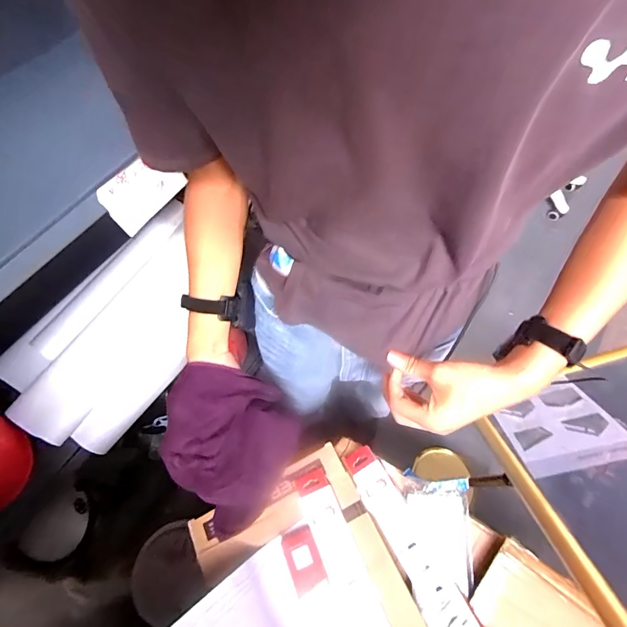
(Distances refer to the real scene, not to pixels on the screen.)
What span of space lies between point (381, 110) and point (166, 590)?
115.2 centimetres

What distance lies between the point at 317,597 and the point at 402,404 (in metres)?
0.39

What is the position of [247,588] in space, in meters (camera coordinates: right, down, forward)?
(-0.098, 0.408, 0.547)

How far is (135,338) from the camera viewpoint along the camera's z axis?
90.6cm

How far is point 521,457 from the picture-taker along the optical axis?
534 mm

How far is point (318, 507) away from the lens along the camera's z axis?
62.4 cm

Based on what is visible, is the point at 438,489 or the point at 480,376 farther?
the point at 438,489

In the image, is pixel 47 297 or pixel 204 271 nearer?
pixel 204 271

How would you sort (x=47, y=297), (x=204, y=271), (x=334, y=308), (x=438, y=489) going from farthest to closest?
(x=47, y=297), (x=438, y=489), (x=204, y=271), (x=334, y=308)

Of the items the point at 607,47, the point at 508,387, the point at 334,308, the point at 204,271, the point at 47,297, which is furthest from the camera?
the point at 47,297

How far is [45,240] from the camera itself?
0.48 meters

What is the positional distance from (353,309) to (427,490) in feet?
1.42

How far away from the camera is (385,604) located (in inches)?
22.79

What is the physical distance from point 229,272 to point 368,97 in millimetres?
326

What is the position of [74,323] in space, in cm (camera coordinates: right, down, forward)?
(-56.3, 2.3, 86.8)

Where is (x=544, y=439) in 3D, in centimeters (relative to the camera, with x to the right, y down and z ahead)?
(34.0, 18.6, 54.4)

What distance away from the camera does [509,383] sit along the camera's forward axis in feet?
1.19

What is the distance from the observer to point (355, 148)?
24.6cm

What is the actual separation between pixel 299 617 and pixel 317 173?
63.8 centimetres

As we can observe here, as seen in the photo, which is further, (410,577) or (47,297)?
(47,297)

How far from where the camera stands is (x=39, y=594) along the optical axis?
0.91 metres

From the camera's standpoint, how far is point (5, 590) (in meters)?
0.86

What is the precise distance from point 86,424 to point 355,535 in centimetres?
61.3
